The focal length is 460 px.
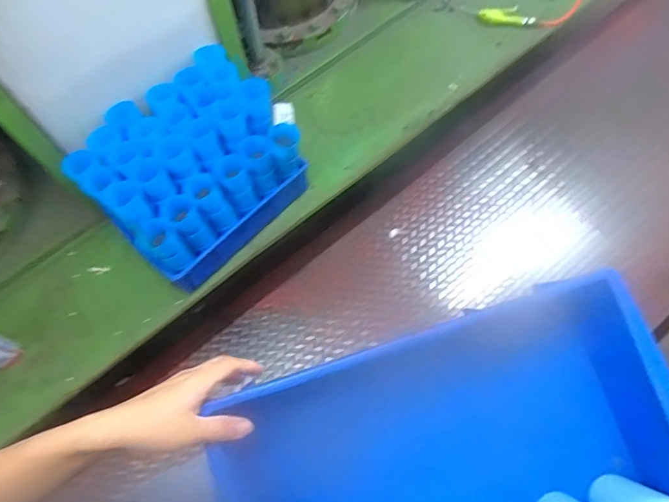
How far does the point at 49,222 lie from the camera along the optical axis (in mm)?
1072

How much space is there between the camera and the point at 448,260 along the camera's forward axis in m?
1.51

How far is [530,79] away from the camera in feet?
5.86

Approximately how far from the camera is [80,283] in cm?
105.7

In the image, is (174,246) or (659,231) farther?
(659,231)

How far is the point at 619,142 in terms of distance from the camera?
165.1 centimetres

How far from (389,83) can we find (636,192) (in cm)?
89.5

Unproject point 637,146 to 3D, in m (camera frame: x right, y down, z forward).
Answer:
(1.032, -0.356, 1.630)

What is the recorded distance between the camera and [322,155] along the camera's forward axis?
1189 mm

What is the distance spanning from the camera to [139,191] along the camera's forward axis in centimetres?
85.8

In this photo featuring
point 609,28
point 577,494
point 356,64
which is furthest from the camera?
point 609,28

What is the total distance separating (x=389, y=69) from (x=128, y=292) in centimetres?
92.1

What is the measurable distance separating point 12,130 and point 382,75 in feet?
3.02

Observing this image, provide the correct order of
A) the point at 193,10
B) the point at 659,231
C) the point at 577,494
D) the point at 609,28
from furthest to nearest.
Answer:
the point at 609,28
the point at 659,231
the point at 193,10
the point at 577,494

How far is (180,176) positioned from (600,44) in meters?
1.73

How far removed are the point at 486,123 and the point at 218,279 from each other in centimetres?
114.9

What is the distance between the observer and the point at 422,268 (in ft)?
4.92

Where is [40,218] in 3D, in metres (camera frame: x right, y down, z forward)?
(-0.695, -0.077, 1.065)

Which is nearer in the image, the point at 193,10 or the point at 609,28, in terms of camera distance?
the point at 193,10

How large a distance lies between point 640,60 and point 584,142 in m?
0.41

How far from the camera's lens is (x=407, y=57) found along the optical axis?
52.58 inches

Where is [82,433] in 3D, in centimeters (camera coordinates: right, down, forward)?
(-20.3, 14.7, 36.4)

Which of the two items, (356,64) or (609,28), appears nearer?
(356,64)
